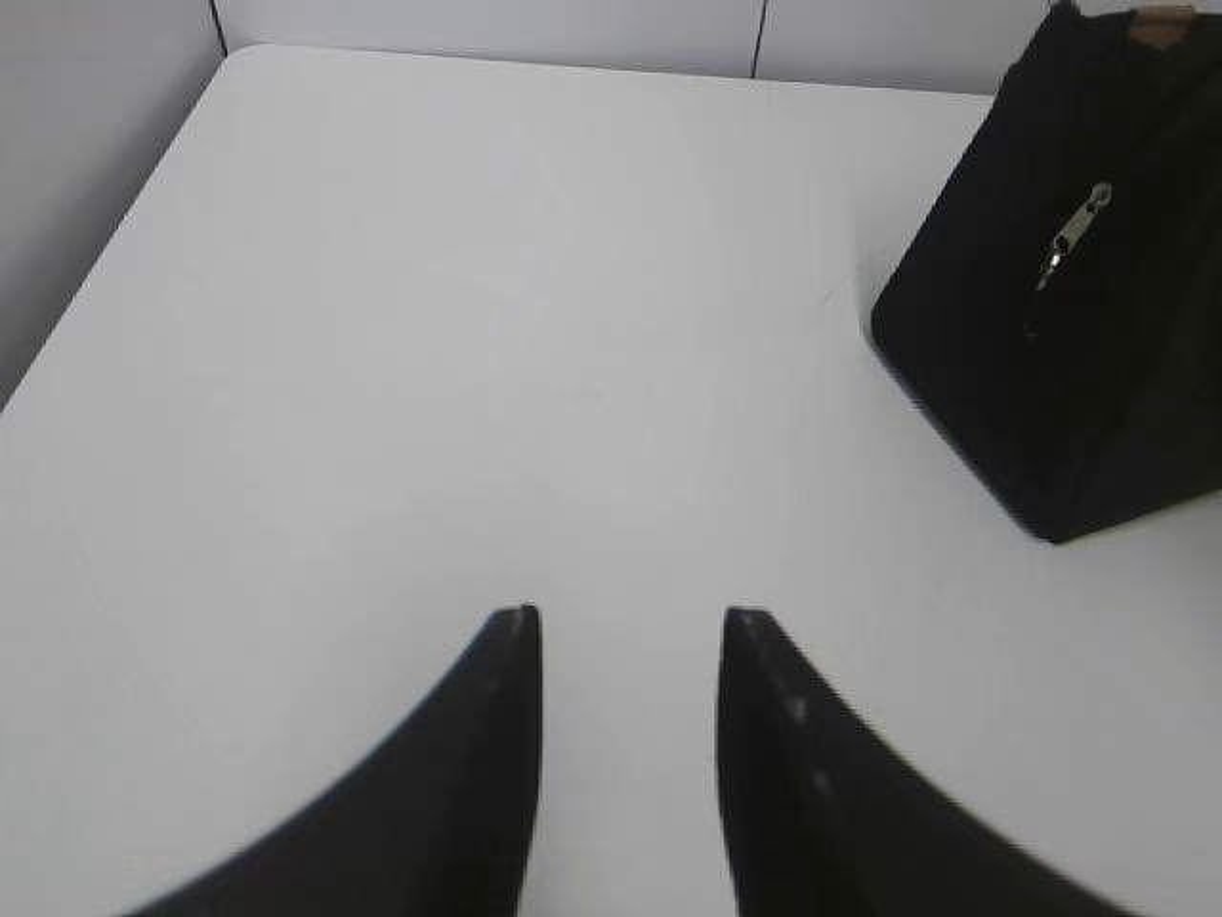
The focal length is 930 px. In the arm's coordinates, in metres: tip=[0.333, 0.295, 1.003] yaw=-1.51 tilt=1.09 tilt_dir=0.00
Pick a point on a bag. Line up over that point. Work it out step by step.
Bag: at (1070, 344)
Where the gripper would land: below the picture
Error right in the picture ≈ 0.189 m
Error up in the picture ≈ 0.218 m
Picture right, in the arm's axes = (cos(yaw), sin(yaw)) = (cos(-1.51), sin(-1.51)) = (0.061, -0.998)
Picture up, in the arm's axes = (-sin(yaw), cos(yaw)) = (0.998, 0.061)
Move = error right × picture right + error up × picture up = 0.189 × (0.061, -0.998) + 0.218 × (0.998, 0.061) = (0.229, -0.175) m
Goal = tip + move = (0.333, 0.295) + (0.229, -0.175) = (0.562, 0.120) m
Length of the move = √(0.229² + (-0.175)²) = 0.288 m
Lined up already (within 0.02 m)? 0.288 ≥ 0.02, so no
